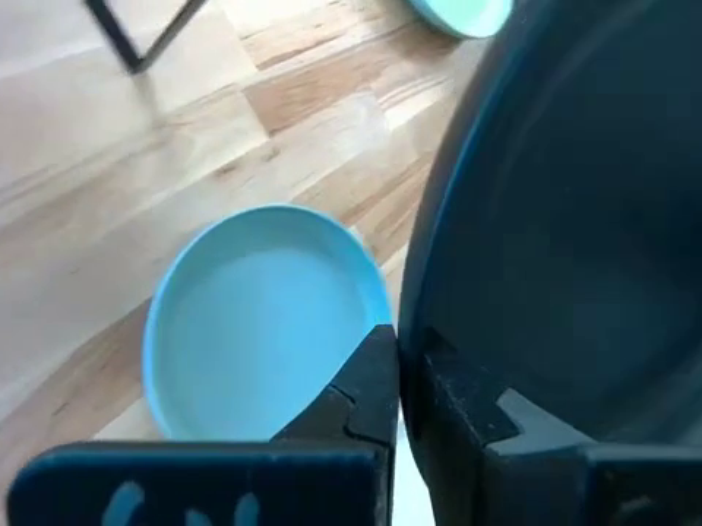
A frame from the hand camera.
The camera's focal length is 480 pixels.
the spot at 290,389 distance from lens: 33.4 cm.
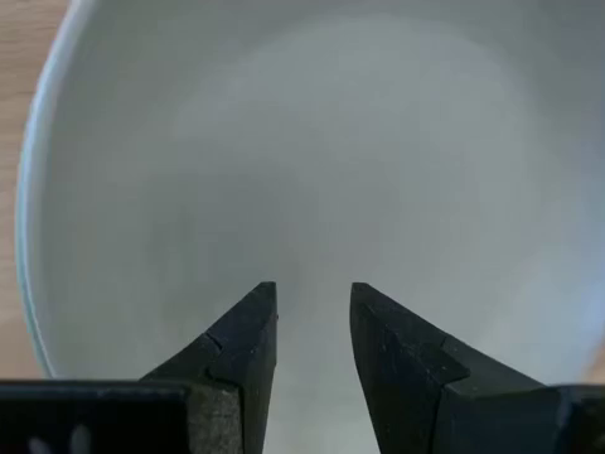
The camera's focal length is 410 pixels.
the spot at 177,78 distance from lens: 11.5 cm.
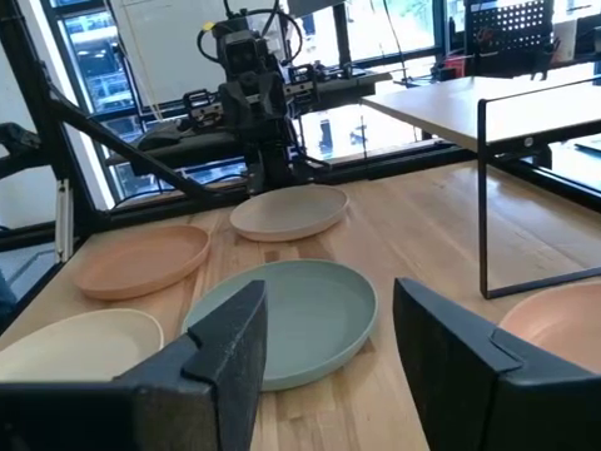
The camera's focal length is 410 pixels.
the spot at 248,375 distance from lens: 7.8 cm.
